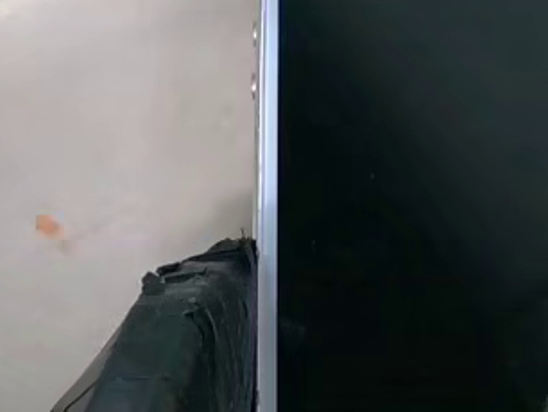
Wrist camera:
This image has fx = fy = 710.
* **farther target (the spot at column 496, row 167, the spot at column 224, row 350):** The spot at column 496, row 167
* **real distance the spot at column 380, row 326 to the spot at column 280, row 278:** 0.6 inches
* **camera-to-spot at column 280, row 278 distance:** 3.8 inches
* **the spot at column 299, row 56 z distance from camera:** 4.4 inches
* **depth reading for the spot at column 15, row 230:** 4.6 inches
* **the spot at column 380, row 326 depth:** 3.7 inches
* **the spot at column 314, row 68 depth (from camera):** 4.3 inches
